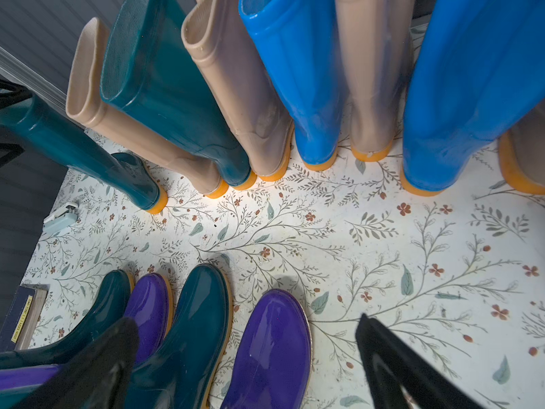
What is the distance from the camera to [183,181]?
0.495 metres

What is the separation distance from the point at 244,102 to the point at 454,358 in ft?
1.138

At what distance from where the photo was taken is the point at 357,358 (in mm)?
298

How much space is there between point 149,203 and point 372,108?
17.02 inches

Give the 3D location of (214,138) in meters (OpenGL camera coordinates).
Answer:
(-0.080, 0.083, -0.301)

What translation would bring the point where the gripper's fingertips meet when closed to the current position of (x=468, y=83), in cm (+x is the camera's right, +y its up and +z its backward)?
(14.9, 13.1, -8.3)

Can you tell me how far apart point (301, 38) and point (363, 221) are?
24.7 cm

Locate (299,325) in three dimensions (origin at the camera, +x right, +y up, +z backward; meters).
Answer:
(0.033, -0.144, -0.300)

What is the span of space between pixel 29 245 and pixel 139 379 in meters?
0.694

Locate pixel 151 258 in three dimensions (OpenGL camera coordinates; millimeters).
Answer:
(-251, -102, -450)

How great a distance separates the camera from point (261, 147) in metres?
0.324

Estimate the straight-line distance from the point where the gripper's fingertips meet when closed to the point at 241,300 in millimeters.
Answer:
290

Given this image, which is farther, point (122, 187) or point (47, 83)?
point (47, 83)

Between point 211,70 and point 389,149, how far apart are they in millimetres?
288

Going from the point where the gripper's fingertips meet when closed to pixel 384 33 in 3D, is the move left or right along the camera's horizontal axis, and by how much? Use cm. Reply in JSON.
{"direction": "right", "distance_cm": 9.6}

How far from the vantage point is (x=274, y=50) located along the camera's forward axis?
18.3 centimetres

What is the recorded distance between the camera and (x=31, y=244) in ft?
2.029

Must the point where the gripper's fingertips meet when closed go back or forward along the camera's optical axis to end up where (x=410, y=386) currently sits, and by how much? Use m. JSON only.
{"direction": "back", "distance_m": 0.024}

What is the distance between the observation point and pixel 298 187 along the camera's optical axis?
0.403 m

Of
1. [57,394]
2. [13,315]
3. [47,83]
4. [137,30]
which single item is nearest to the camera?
[57,394]

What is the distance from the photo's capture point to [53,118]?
29.0 centimetres

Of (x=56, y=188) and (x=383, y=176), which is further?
(x=56, y=188)

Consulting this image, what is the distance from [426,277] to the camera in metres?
0.306

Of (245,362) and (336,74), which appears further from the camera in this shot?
(245,362)

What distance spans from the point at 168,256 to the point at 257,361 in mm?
258

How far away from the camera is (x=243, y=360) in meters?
0.294

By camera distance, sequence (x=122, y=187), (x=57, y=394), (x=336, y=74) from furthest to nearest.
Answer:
(x=122, y=187)
(x=336, y=74)
(x=57, y=394)
